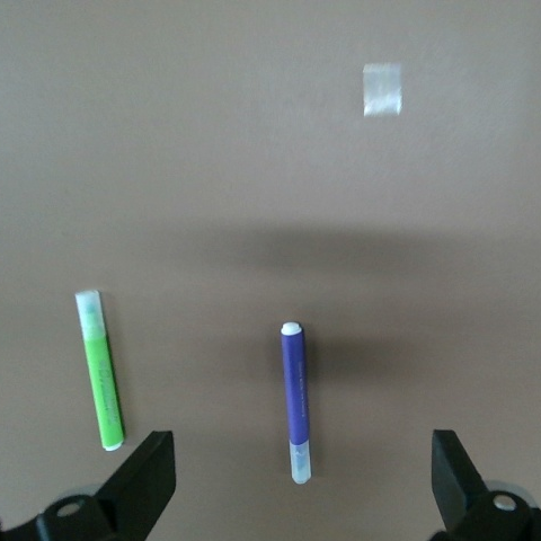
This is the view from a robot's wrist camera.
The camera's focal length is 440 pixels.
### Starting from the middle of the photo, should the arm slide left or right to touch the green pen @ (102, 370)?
Left

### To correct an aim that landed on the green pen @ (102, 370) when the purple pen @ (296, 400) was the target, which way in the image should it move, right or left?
Right

